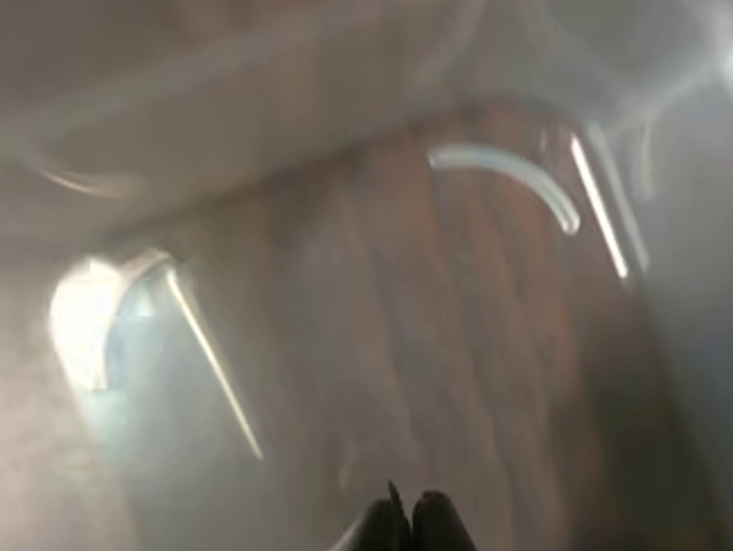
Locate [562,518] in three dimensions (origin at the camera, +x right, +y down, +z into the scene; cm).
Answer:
(3.8, 4.7, 13.9)

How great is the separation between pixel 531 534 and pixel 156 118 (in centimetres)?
10.8

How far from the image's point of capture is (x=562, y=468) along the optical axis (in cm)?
13.8

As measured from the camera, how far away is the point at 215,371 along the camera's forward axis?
0.475 ft

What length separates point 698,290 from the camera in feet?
0.441

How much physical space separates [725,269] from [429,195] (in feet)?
0.188

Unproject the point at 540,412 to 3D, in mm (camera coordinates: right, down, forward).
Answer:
(33, 26, 138)

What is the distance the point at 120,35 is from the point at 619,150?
97 mm

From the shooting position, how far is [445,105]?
0.452 ft

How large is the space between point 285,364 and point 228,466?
23mm

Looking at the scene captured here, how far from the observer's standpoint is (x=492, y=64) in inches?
5.37

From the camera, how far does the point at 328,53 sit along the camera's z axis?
0.458 feet

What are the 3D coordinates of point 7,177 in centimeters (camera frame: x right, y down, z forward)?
(-7.0, -1.9, 14.8)

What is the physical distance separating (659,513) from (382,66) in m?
0.101

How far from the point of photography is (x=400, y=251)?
14.0cm

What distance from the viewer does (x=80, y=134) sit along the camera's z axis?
0.145 m

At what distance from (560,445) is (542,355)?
0.058ft

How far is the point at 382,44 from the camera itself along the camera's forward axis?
13.8cm
